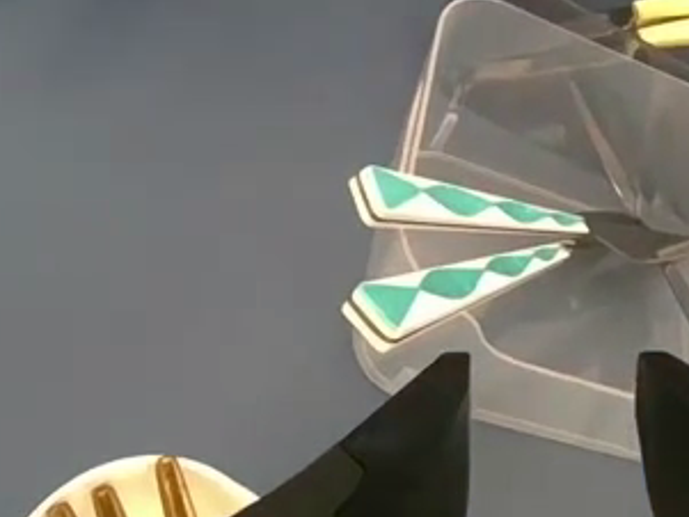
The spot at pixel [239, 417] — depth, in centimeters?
~26 cm

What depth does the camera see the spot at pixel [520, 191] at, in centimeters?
~34 cm

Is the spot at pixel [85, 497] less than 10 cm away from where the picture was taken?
no

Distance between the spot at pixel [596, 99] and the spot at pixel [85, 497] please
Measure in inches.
~9 in

